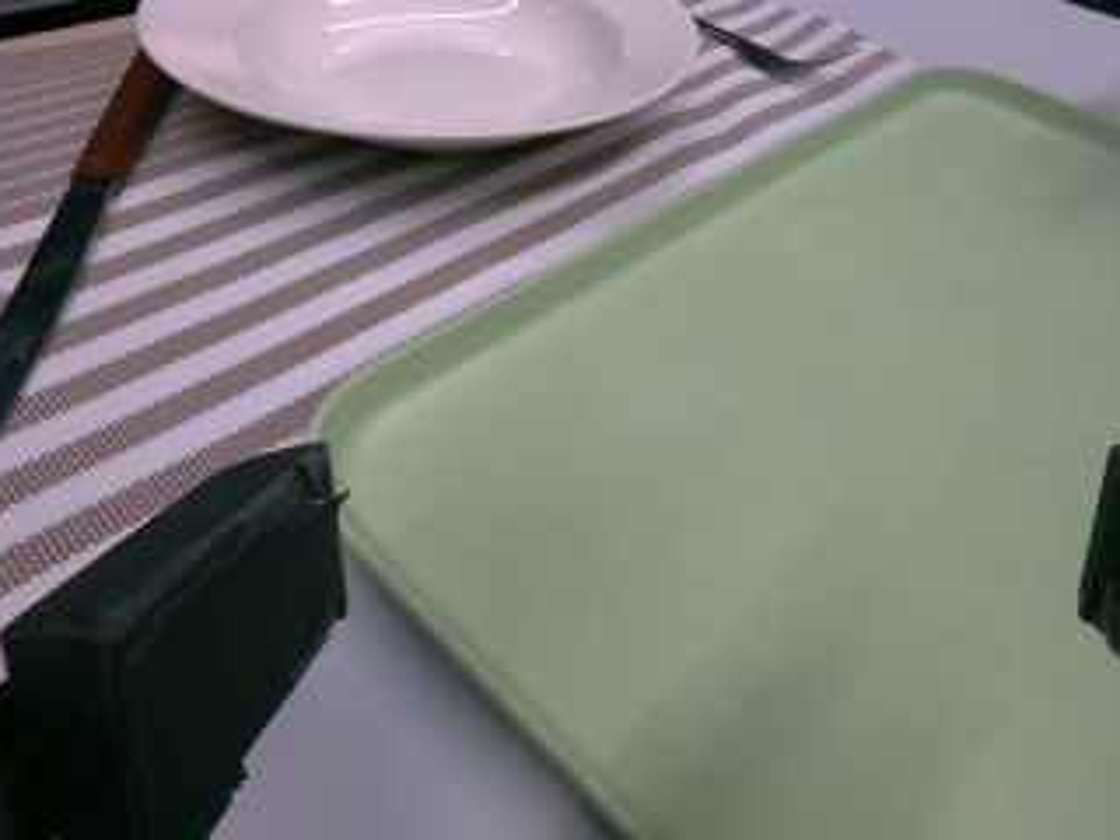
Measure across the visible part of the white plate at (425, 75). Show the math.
Actual span ≈ 17.6 cm
Opposite edges: (173, 75), (684, 75)
Apparent span = 684 − 173 = 511 px
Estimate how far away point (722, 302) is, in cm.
25.1
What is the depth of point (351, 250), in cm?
25.2
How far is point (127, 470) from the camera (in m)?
0.188
